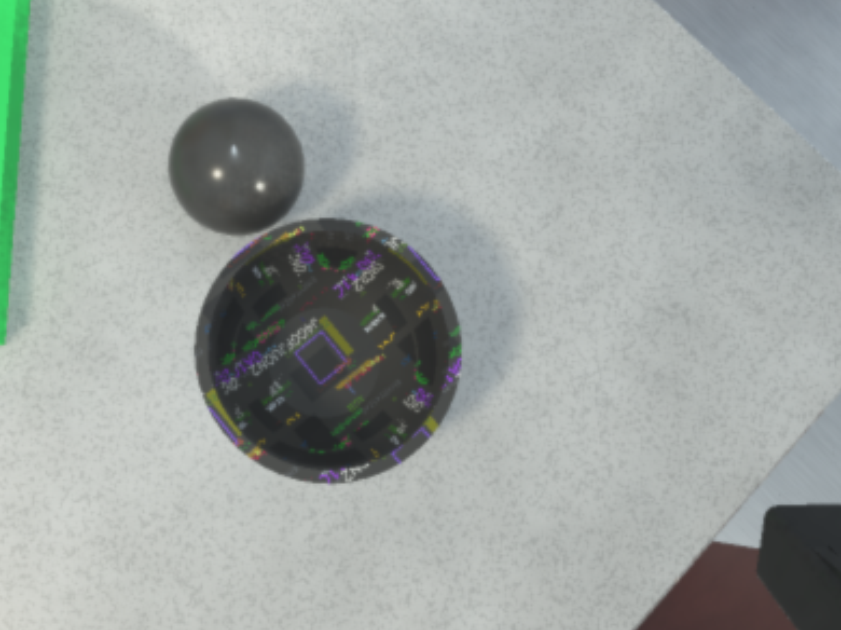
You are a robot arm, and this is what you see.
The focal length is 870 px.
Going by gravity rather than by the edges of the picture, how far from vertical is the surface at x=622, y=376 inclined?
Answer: 90°
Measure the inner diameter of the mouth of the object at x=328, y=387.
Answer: 9.2 cm
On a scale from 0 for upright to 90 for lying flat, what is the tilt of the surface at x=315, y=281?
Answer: 44°
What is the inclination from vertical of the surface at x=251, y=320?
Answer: 41°
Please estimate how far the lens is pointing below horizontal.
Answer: 77°
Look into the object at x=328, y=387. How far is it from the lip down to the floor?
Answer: 4.6 cm
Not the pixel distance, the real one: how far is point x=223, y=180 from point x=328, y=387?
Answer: 10.0 cm
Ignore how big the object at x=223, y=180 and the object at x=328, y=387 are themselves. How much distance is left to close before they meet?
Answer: 0.8 cm
